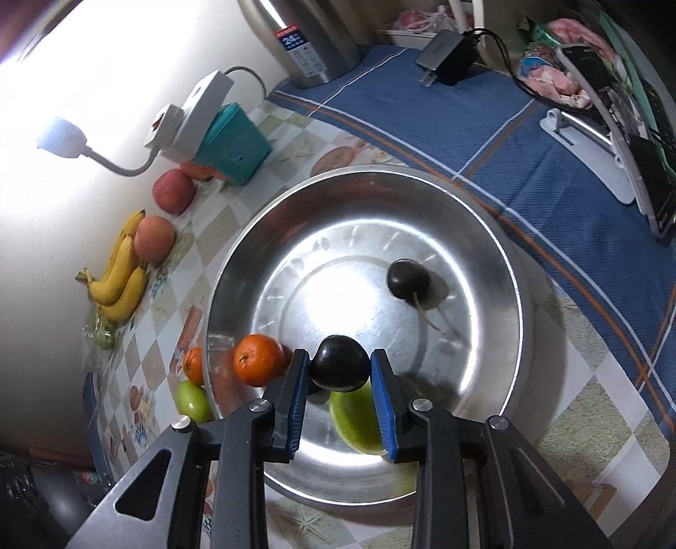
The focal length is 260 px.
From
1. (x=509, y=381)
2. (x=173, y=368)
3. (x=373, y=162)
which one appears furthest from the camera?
(x=173, y=368)

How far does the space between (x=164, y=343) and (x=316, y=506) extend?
27.3cm

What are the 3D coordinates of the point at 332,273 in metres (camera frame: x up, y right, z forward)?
(0.013, -0.003, 0.196)

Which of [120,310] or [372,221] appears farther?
[120,310]

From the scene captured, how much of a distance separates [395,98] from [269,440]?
31.8 centimetres

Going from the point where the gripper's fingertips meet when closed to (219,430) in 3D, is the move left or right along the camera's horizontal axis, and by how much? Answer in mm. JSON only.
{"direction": "left", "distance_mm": 39}

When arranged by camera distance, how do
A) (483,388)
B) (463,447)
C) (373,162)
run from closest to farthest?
(463,447) → (483,388) → (373,162)

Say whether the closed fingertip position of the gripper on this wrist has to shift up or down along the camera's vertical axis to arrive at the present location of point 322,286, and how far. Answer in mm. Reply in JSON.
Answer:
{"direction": "up", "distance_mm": 40}

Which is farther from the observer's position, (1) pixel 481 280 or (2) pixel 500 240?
(1) pixel 481 280

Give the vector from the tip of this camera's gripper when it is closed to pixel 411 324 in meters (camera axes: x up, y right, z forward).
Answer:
(0.015, 0.046, 0.030)

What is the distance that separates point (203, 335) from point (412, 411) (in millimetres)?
183

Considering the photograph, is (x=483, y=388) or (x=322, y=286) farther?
(x=322, y=286)

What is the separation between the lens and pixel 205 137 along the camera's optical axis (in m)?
0.214

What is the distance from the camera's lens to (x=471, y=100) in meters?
0.184

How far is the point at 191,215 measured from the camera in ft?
1.099

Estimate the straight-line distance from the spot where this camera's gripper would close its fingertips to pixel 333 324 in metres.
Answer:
0.056

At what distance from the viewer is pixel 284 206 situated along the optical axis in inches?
7.85

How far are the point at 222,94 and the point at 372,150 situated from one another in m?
0.182

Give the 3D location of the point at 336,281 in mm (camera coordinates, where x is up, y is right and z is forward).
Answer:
(7, -1, 192)

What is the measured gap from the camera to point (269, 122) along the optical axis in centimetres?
32.1

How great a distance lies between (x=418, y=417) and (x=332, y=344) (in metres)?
0.053

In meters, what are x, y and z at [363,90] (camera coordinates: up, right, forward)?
(0.254, 0.033, 0.255)

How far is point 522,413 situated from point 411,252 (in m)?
0.129

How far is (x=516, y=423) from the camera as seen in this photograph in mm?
111

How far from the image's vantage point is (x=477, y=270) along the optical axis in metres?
0.139

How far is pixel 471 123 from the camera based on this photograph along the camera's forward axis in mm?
178

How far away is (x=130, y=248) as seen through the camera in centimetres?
31.4
